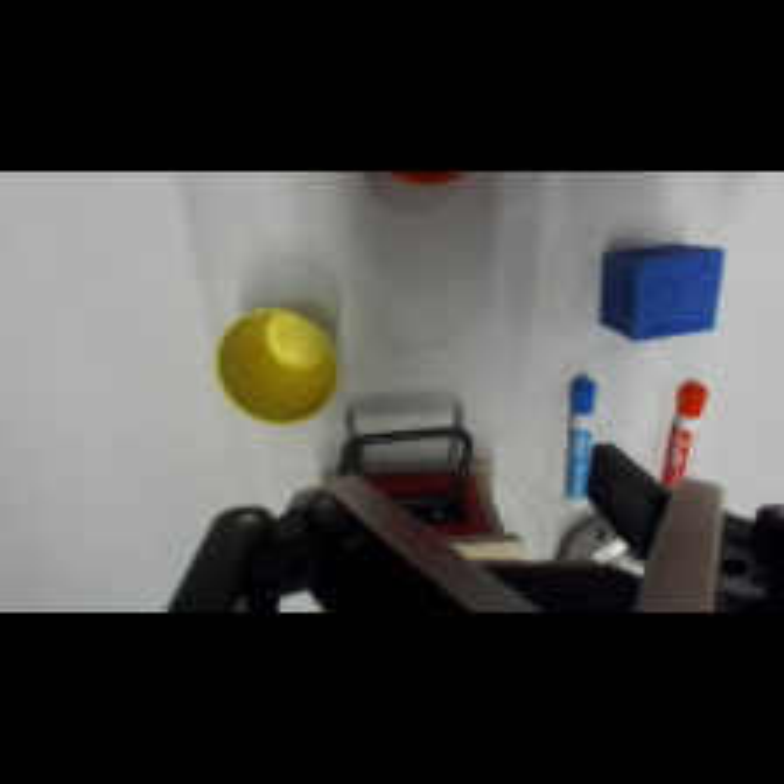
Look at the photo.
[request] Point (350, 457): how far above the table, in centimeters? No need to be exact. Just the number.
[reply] 5
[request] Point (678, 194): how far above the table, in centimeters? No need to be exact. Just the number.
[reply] 0
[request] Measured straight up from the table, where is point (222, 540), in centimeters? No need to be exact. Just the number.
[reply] 26
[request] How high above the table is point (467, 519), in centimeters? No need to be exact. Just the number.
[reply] 7
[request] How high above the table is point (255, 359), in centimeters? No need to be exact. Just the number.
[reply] 3
